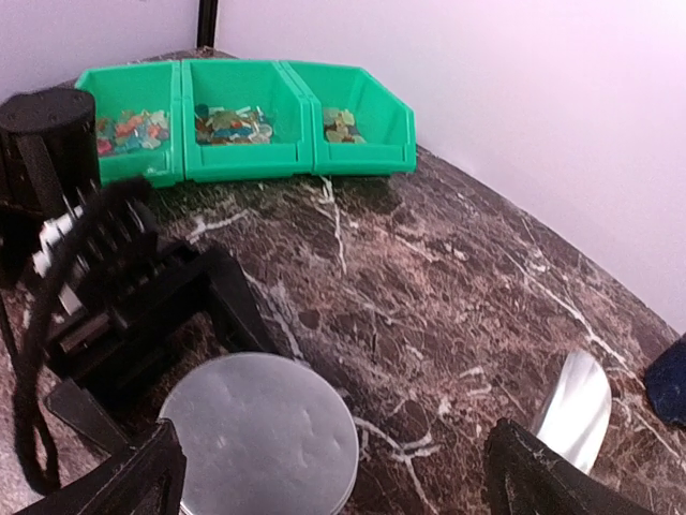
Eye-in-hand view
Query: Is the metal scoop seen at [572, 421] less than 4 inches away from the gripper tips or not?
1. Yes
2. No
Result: 2. No
